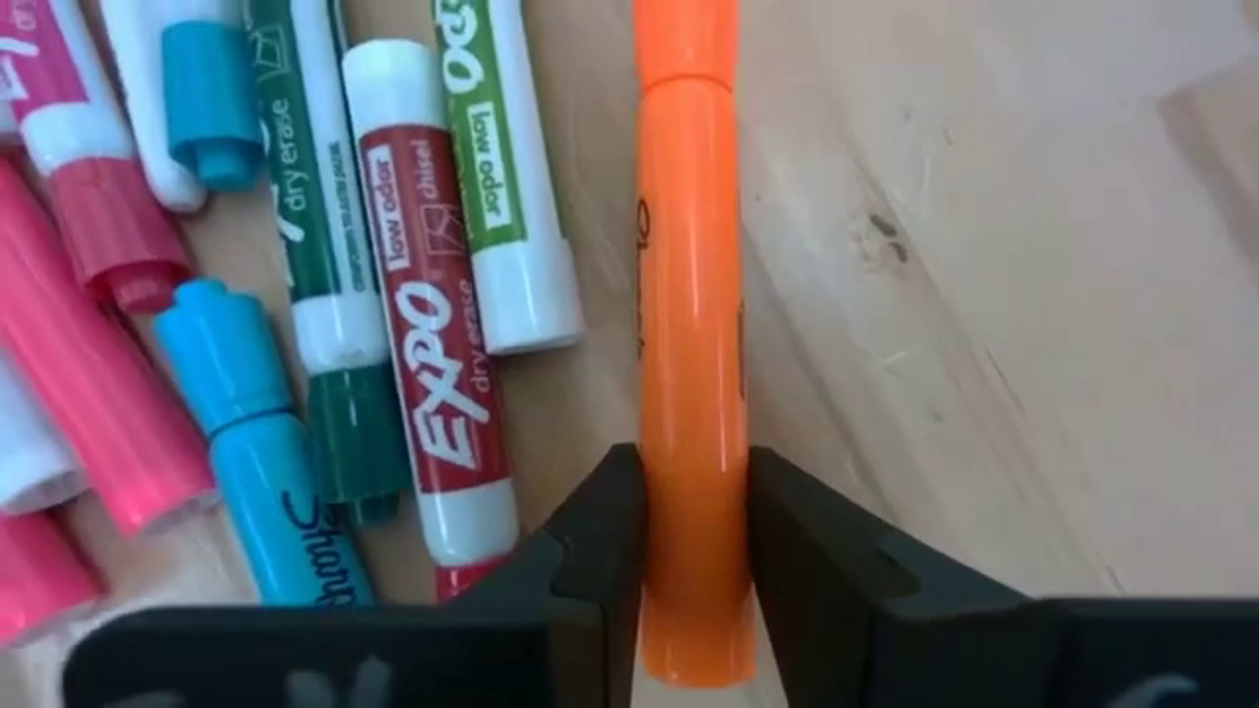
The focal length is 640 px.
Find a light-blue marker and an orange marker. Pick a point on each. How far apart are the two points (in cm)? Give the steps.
Light-blue marker: pixel (211, 331), depth: about 11.5 cm
Orange marker: pixel (693, 435), depth: about 9.3 cm
Gap in the image plane: about 8.7 cm
Depth gap = 11.5 - 9.3 = 2.2 cm
Total distance = sqrt(gap in the image plane^2 + depth gap^2) = sqrt(8.7^2 + 2.2^2) = 9.0 cm
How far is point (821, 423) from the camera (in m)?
0.121
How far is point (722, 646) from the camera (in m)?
0.092
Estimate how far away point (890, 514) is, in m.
0.119
